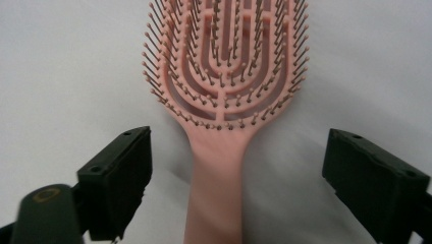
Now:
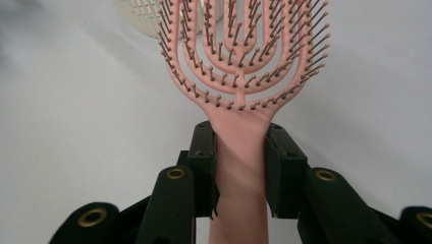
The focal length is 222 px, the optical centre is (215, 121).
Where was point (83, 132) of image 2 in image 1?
out of view
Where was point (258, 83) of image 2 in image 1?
moved
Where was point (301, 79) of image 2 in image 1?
moved
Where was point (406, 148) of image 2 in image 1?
[394, 87]
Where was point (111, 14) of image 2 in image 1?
out of view
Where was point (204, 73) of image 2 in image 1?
moved
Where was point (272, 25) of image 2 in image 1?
moved
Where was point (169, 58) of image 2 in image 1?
moved
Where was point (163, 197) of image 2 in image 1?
on the gripper
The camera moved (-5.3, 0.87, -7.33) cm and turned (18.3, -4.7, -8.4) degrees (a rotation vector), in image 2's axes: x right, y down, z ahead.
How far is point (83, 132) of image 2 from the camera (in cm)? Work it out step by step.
In image 1: out of view, so can't triangulate
Depth by eye ≈ 21.5 cm
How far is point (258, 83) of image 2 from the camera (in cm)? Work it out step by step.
In image 1: it moved, so can't triangulate
Depth by eye ≈ 8.5 cm
